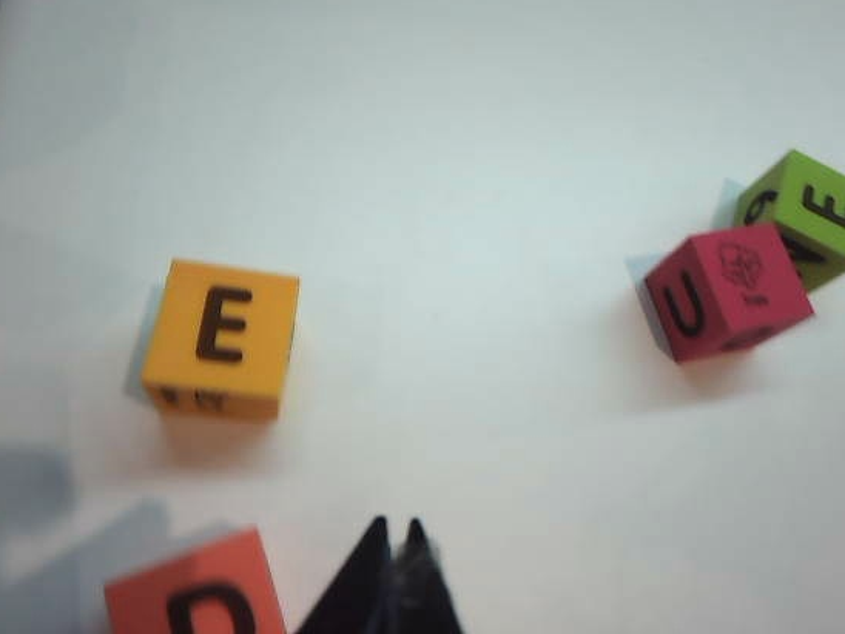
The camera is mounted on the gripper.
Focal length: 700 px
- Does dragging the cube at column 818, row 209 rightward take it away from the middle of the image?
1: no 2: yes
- 2
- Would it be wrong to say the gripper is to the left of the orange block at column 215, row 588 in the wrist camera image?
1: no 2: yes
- 2
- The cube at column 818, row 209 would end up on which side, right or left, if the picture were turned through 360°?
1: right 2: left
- 1
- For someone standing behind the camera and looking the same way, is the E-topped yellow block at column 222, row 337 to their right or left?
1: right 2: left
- 2
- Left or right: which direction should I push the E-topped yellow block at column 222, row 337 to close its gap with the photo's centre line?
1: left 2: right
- 2
